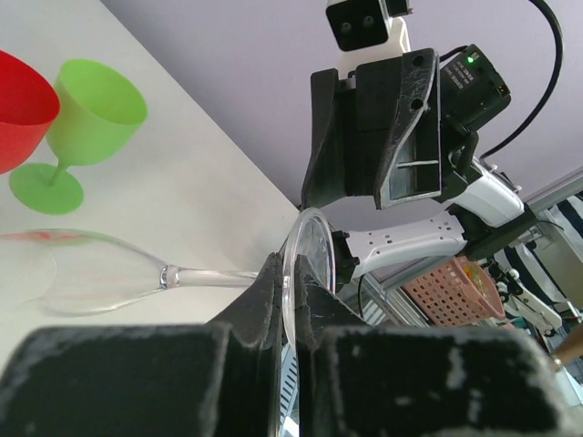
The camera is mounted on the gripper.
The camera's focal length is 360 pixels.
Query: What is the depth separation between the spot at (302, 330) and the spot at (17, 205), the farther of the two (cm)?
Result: by 31.5 cm
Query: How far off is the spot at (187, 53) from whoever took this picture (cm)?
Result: It's roughly 78.7 cm from the lens.
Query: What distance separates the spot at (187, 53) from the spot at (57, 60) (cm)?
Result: About 29.7 cm.
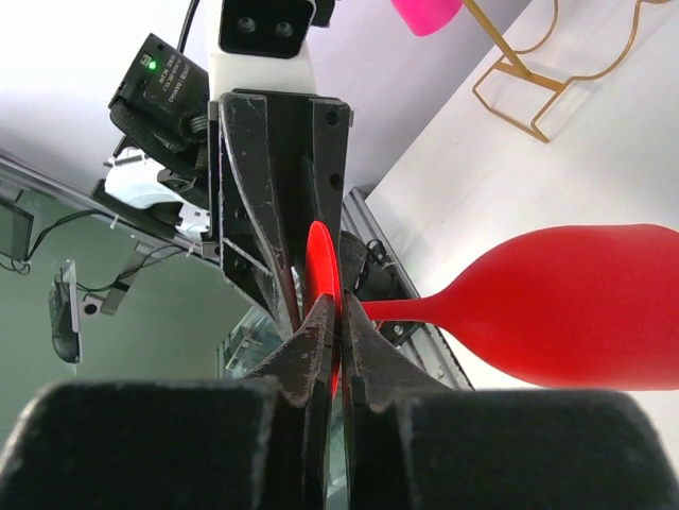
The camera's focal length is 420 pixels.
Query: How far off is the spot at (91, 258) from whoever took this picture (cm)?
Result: It's roughly 84.3 cm from the lens.
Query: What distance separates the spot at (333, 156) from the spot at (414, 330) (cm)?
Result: About 41.6 cm.
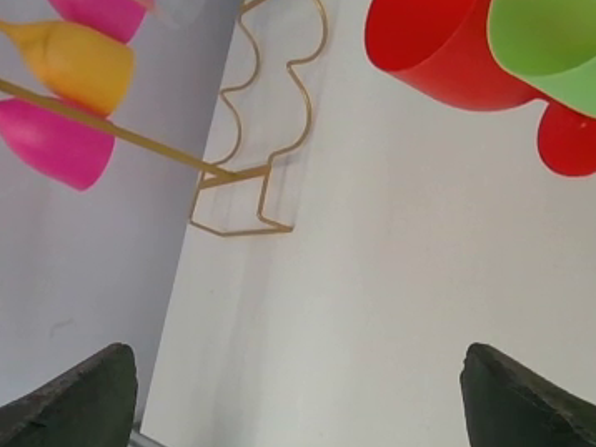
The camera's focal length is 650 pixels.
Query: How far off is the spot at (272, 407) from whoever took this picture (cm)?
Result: It's roughly 62.3 cm from the lens.
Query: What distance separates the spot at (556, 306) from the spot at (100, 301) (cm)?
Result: About 65.9 cm.
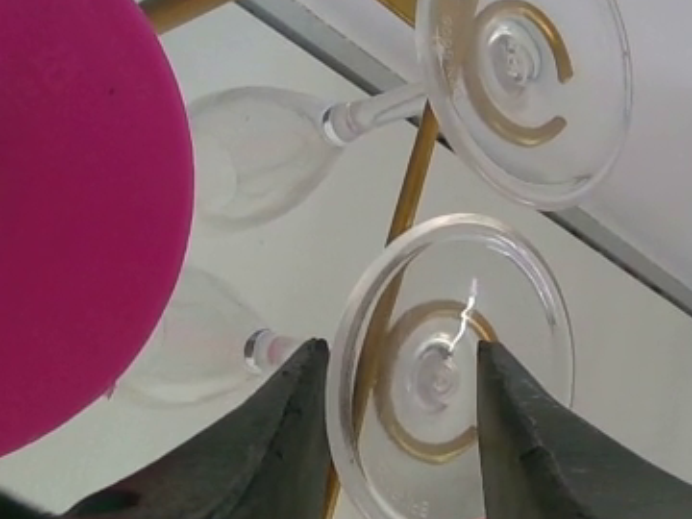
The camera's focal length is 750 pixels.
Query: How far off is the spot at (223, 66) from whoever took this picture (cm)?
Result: It's roughly 50.3 cm from the lens.
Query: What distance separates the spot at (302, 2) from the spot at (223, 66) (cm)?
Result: About 8.1 cm.
